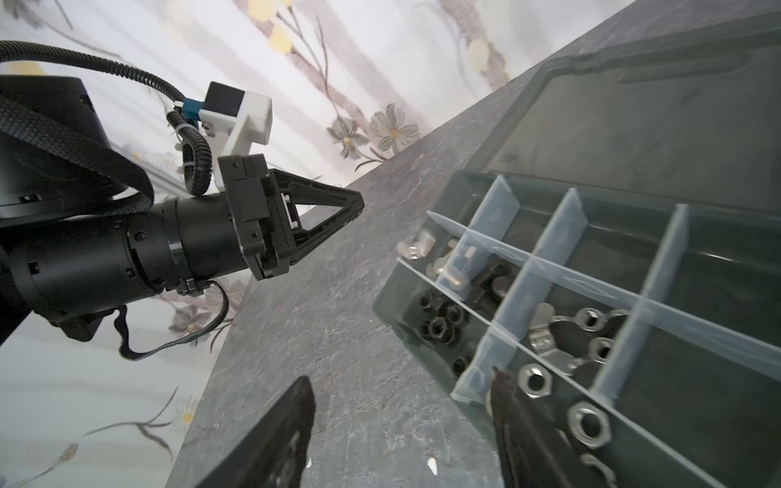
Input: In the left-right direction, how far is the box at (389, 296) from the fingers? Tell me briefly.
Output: 1.1 centimetres left, approximately.
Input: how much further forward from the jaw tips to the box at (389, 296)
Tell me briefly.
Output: Roughly 21.0 centimetres ahead of the tips.
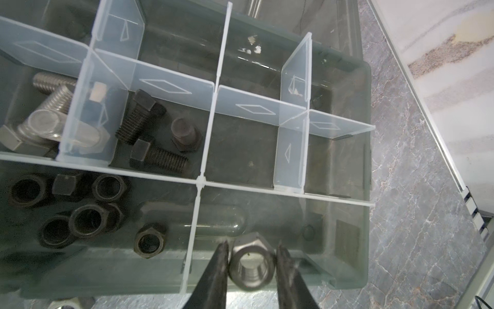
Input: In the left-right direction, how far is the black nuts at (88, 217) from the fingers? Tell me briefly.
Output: 11.3 centimetres left, approximately.
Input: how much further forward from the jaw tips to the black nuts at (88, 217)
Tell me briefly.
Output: Roughly 2.8 centimetres ahead of the tips.
